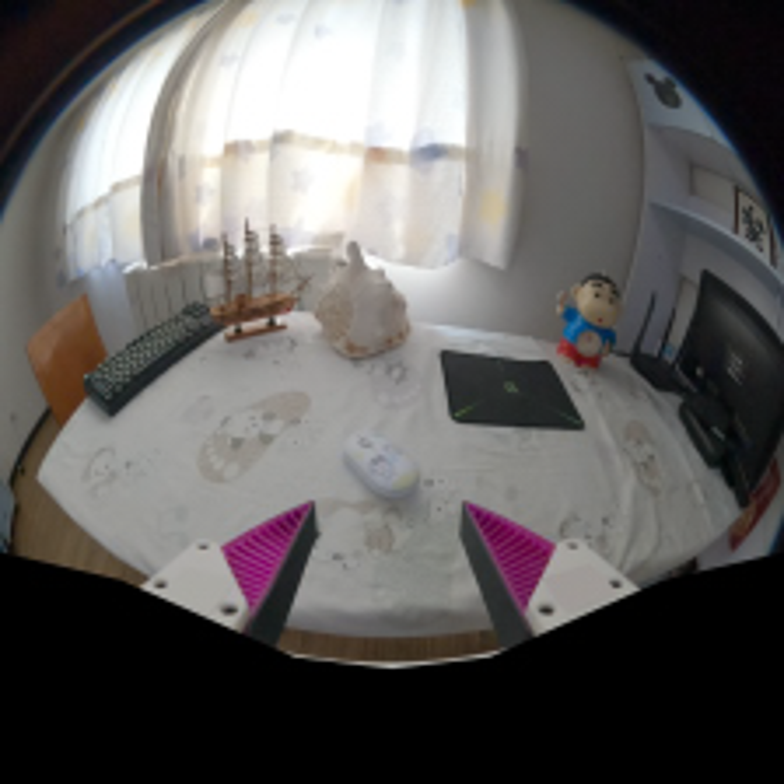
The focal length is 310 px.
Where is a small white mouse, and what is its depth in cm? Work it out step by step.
Pixel: (383, 467)
Edge pixels: (365, 479), (395, 449)
Span in the image = sqrt((395 - 365)^2 + (479 - 449)^2) = 42 px
Actual span ≈ 4.9 cm
Depth = focal length * actual span / span in the image = 310 * 4.9 / 42 = 36.2 cm
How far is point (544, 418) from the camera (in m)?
0.460
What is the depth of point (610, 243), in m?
0.695
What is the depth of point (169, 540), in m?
0.222
